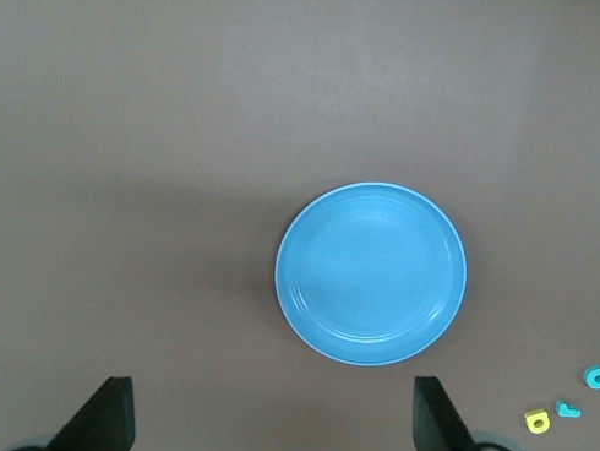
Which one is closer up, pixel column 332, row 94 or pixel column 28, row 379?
Pixel column 332, row 94.
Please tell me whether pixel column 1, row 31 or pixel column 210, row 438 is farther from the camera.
Pixel column 210, row 438.
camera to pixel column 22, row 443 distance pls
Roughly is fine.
22 inches.
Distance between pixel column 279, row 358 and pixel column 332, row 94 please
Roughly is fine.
12 inches.
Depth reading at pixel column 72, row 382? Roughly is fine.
22 inches.
